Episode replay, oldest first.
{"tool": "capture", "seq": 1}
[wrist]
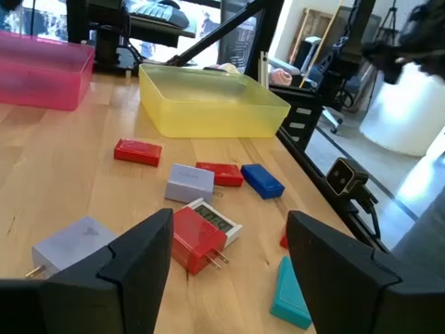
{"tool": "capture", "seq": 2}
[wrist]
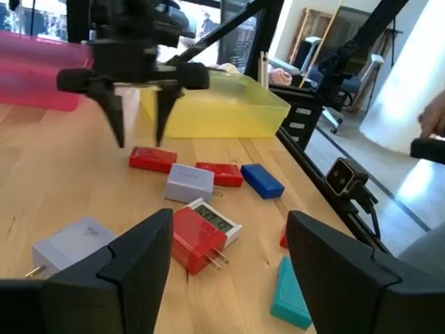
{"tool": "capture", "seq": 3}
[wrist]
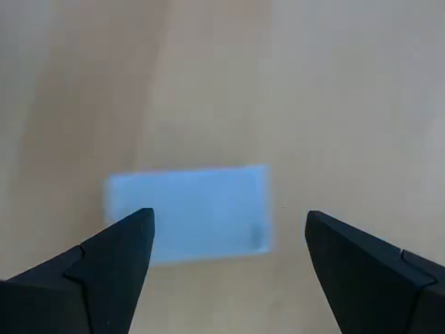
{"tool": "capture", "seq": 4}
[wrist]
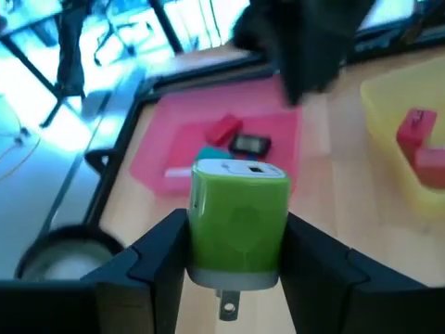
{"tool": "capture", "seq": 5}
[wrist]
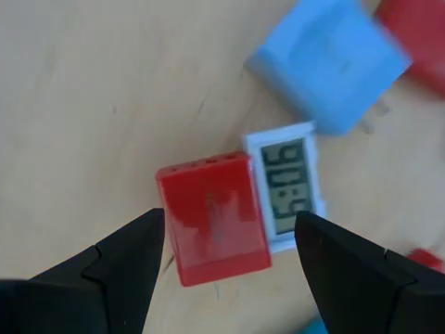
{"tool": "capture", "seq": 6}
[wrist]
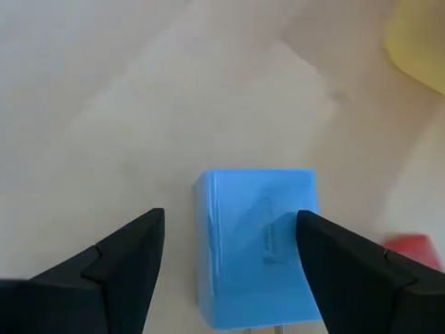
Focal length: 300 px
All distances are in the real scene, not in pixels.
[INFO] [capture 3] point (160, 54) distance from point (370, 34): 11 cm.
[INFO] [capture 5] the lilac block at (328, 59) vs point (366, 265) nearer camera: Point (366, 265).
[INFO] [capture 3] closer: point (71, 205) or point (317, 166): Point (71, 205).
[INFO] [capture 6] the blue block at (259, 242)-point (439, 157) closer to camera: The blue block at (259, 242).
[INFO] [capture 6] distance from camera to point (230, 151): 13 cm.
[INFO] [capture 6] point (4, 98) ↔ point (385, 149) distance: 16 cm.
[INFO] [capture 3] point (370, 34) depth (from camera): 16 cm.
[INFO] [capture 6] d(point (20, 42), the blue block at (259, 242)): 12 cm.
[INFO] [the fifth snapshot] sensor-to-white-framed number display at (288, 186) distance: 15 cm.
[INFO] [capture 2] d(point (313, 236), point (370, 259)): 2 cm.
